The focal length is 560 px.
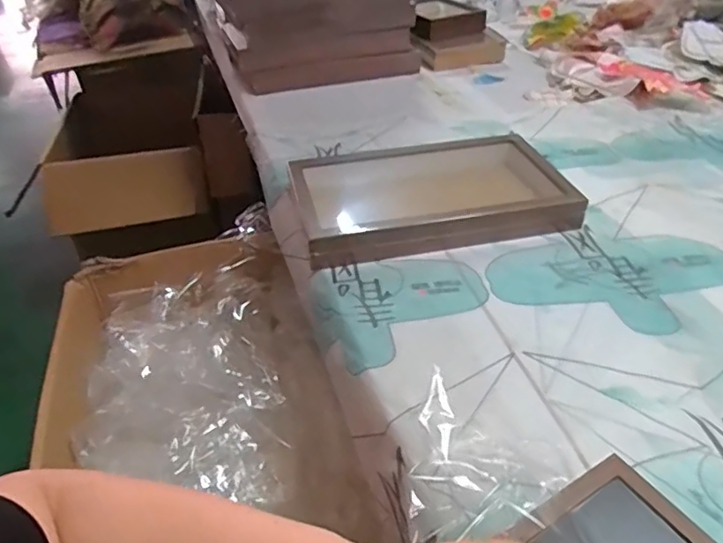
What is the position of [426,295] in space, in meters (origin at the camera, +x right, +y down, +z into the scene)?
(0.072, 0.027, 0.630)

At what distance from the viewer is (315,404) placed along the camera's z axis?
0.759m

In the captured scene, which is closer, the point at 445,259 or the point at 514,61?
the point at 445,259

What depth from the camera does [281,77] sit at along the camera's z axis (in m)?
1.132

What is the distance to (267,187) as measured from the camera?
879mm

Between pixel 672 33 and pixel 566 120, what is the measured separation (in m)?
0.486

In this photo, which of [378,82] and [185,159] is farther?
[185,159]

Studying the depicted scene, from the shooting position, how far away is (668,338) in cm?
56.7

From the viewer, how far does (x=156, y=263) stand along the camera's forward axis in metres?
0.838

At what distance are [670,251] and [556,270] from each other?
14.8 cm

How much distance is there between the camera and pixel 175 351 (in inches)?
31.41

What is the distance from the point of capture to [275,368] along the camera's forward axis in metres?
0.777

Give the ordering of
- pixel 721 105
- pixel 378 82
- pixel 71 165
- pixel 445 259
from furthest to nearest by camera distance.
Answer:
1. pixel 71 165
2. pixel 378 82
3. pixel 721 105
4. pixel 445 259

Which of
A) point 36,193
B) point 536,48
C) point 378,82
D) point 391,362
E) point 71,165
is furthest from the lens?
point 36,193

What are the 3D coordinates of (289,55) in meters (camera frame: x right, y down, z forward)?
(-0.143, -0.431, 1.125)

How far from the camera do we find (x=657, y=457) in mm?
458

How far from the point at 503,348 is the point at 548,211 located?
231 mm

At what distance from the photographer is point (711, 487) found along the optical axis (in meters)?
0.436

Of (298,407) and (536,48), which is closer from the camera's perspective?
(298,407)

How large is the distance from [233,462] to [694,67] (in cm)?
113.4

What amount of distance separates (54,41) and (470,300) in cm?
189.1

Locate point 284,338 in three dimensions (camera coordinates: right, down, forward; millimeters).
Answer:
(-108, 93, 790)

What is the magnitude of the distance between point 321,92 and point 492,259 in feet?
1.983
